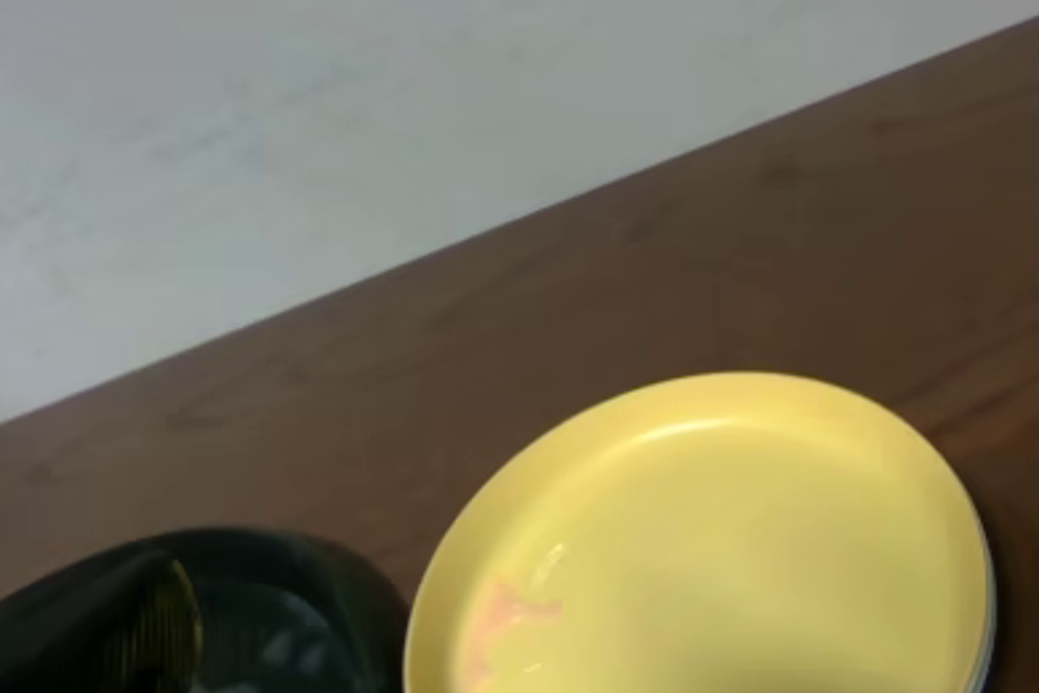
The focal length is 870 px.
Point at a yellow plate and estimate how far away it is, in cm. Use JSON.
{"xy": [707, 593], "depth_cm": 29.3}
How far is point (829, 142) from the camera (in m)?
0.570
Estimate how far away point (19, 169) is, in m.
0.601
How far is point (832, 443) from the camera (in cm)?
31.5
